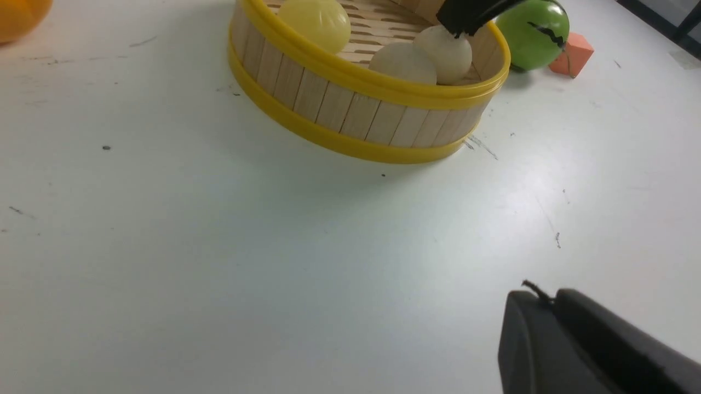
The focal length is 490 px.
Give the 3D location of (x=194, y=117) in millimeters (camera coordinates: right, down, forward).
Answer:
(-107, -57, 333)

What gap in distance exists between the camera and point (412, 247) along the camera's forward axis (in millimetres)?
316

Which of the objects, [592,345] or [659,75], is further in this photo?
[659,75]

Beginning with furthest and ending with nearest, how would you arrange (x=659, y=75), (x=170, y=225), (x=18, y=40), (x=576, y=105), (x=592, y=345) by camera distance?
1. (x=659, y=75)
2. (x=576, y=105)
3. (x=18, y=40)
4. (x=170, y=225)
5. (x=592, y=345)

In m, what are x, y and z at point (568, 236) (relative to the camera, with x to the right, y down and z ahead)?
(0.162, 0.025, 0.374)

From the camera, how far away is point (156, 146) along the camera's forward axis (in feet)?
1.004

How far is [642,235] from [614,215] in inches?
1.03

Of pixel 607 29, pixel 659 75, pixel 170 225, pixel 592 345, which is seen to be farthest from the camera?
pixel 607 29

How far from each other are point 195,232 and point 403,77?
0.176 m

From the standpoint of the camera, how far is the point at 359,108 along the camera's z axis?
33.2 centimetres

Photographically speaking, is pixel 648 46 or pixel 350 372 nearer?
pixel 350 372

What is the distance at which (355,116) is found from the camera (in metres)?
0.337

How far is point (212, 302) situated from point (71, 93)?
0.569ft

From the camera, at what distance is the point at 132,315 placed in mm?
231

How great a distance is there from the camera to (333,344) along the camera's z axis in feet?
0.829

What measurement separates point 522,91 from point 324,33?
25.5 cm

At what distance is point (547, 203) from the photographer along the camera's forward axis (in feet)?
1.296

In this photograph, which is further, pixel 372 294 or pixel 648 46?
pixel 648 46

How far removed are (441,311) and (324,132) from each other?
0.481 ft

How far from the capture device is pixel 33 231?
0.244 metres

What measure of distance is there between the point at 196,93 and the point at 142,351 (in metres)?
0.194

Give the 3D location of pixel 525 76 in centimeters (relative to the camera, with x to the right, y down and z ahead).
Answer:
(18.8, -13.9, 54.3)

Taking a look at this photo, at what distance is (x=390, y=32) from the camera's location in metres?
0.453
